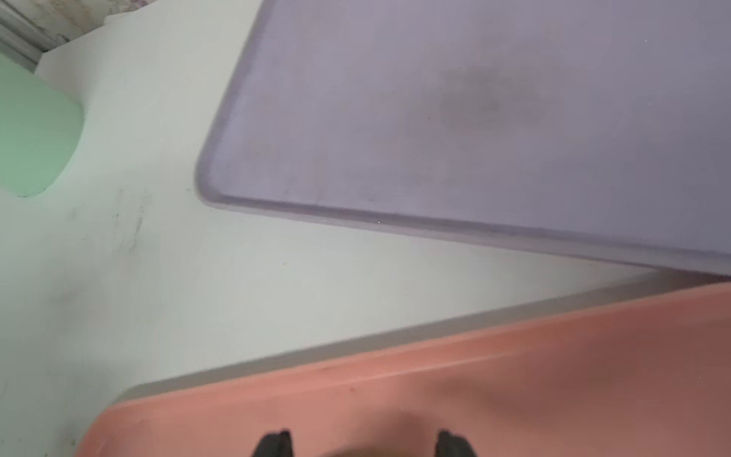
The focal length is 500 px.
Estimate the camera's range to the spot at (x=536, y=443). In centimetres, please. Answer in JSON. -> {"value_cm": 20.6}
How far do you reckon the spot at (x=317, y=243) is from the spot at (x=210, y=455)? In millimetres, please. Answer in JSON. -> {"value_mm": 120}
